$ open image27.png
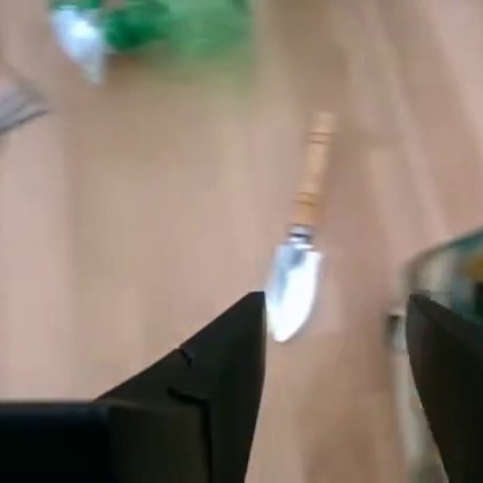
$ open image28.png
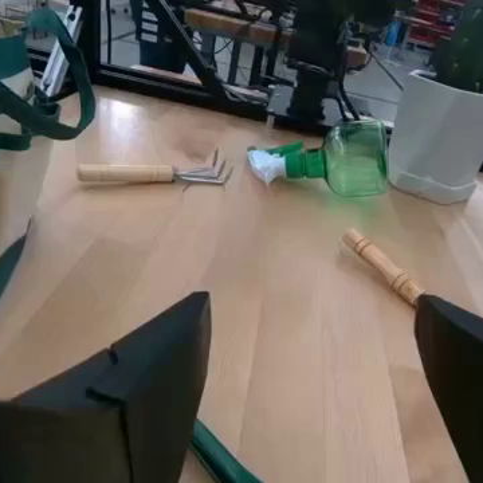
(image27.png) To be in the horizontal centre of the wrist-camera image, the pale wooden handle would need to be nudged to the left.
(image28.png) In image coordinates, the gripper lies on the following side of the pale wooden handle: right.
